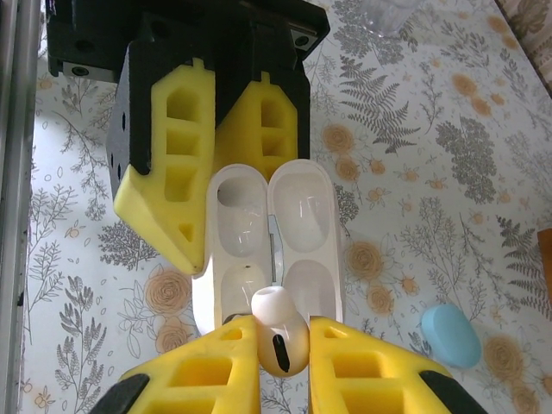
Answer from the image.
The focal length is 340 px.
When you look at this photo, can you tell me which of the two, the open case at (297, 216) or the blue case at (450, 335), is positioned farther away from the camera that took it? Answer in a sentence.

Of the open case at (297, 216) and the blue case at (450, 335), the more remote from the camera is the blue case.

which one is more distant the surface at (448, 297) or the surface at (44, 391)
Answer in a sentence.

Comparing the surface at (44, 391) and the surface at (448, 297), the more distant object is the surface at (448, 297).

Tell me how far into the scene the surface at (419, 145) sits, measured from the camera. Report lengths in mm. No need to be exact. Answer in a sentence.

Looking through the camera, the surface at (419, 145) is about 427 mm away.

Next: the surface at (187, 251) or the surface at (461, 15), which is closer to the camera? Answer in a sentence.

Between the surface at (187, 251) and the surface at (461, 15), the one more in the foreground is the surface at (187, 251).

What distance separates the surface at (517, 254) from the camera in mm? No need to be exact. Answer in a sentence.

The estimated depth of the surface at (517, 254) from the camera is 394 mm.

